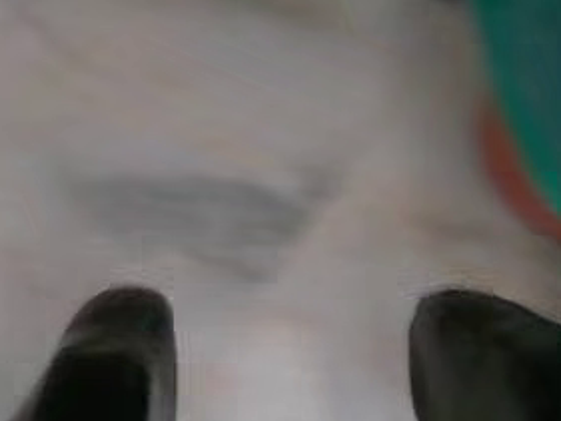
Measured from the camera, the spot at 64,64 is 74.5 centimeters away.
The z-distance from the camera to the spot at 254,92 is 74.7 centimeters.
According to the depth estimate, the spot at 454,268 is 68.7 centimeters from the camera.
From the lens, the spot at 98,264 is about 65.7 centimeters away.
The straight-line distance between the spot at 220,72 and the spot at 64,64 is 14.7 centimeters.
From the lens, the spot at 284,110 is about 74.1 centimeters away.
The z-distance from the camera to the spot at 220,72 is 75.3 centimeters.
